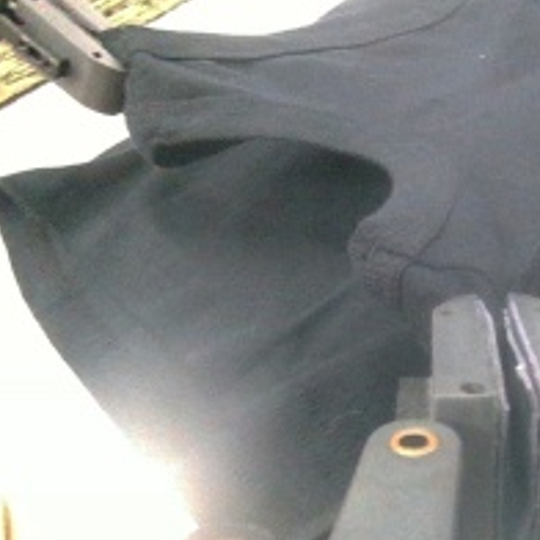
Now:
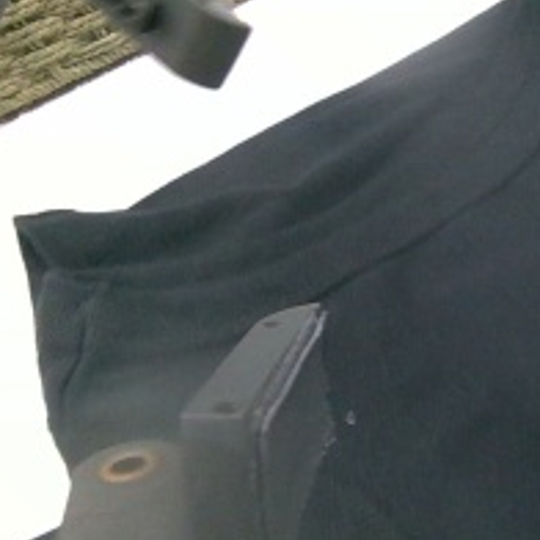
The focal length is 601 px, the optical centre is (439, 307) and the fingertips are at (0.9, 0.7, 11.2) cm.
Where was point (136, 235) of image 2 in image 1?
[80, 176]
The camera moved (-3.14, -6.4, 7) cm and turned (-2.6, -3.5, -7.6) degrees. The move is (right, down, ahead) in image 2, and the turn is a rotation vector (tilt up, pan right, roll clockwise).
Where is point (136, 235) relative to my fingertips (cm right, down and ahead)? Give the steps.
Match in image 1: (80, 176)
Lens distortion: small
Corrected for the turn = (80, 176) rotated by (2.6, 3.5, 7.6) degrees = (145, 109)
Disparity in y = 109 - 235 = -126 px
Pixels from centre = 109 - 307 = -198 px
Depth = (focal length * move down - pixels from centre * move ahead) / disparity = (601 * (-6.4) - (-198) * 7) / (-126) = (-3846.4 - (-1386)) / (-126) = -2460.4 / (-126) = 19.5 cm
Right of the camera = (x - centre x) * depth / focal length = (136 - 439) * 19.5 / 601 = -9.8 cm
Down from the camera = (y - centre y) * depth / focal length = (235 - 307) * 19.5 / 601 = -2.3 cm
From the fingertips = (right, down, depth) - fingertips = (-9.8, -2.3, 19.5) - (0.9, 0.7, 11.2) = (-10.7, -3.0, 8.3) cm
Between the fingers? no
